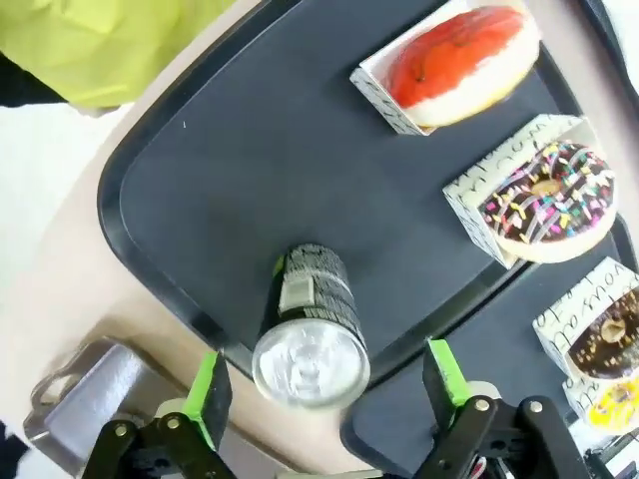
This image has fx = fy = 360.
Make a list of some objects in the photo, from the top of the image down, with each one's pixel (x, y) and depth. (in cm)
- red glazed donut: [458, 68]; 13.5 cm
- black serving tray: [267, 146]; 23.1 cm
- chocolate sprinkle donut: [565, 190]; 16.9 cm
- white paper donut box: [467, 193]; 21.6 cm
- white paper donut box: [562, 323]; 25.9 cm
- chocolate sprinkle donut: [608, 348]; 22.3 cm
- metal container: [314, 355]; 14.8 cm
- metal container: [106, 379]; 28.9 cm
- black serving tray: [390, 427]; 31.7 cm

